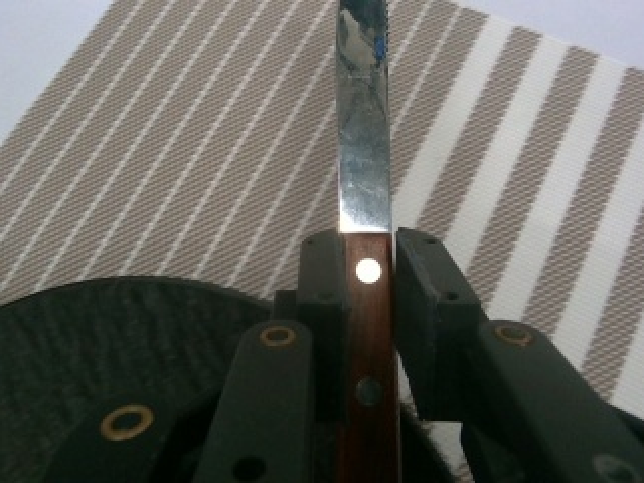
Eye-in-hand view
Which would the camera see as farther away: the point at (479, 103) or the knife at (363, 121)?
(A) the point at (479, 103)
(B) the knife at (363, 121)

A

Along the viewing direction, how far away is the point at (206, 320)?
(A) 13.1cm
(B) 5.0cm
(C) 8.1cm

A

what is distance between the point at (397, 125) and the point at (15, 294)
(A) 15.7cm
(B) 4.0cm
(C) 7.9cm

A

camera to the point at (67, 57) distance pls
(A) 35.6cm
(B) 19.0cm
(C) 66.5cm

B

How far is the point at (333, 208) away from the knife at (363, 121)?
(A) 3.0cm
(B) 1.5cm
(C) 0.8cm
(D) 6.1cm

D

From this vantage point, how far off is the point at (333, 208)?
(A) 26.7cm
(B) 16.1cm

B

Tell me if the point at (397, 125) is beyond 8cm from the camera.
(A) Yes
(B) No

A

